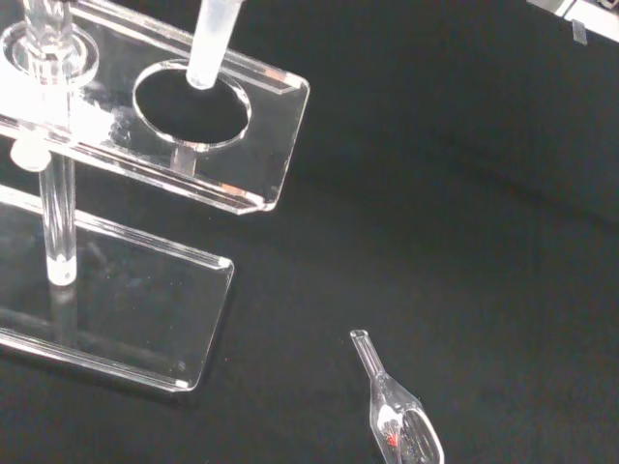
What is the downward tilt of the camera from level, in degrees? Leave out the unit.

53

